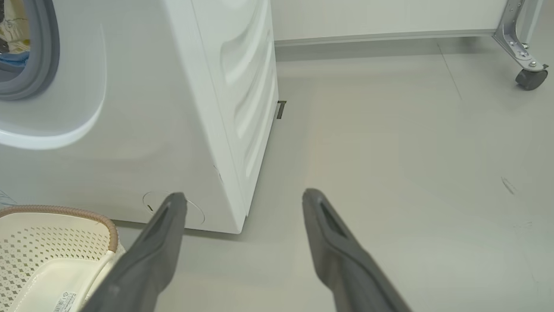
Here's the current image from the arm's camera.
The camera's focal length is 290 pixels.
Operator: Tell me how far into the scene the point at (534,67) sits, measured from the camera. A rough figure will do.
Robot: roughly 0.73m
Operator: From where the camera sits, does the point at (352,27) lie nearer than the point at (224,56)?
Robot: no
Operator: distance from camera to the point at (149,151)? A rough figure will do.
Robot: roughly 0.38m
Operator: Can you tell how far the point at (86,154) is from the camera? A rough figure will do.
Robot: roughly 0.40m
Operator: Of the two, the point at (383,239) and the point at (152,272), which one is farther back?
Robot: the point at (383,239)
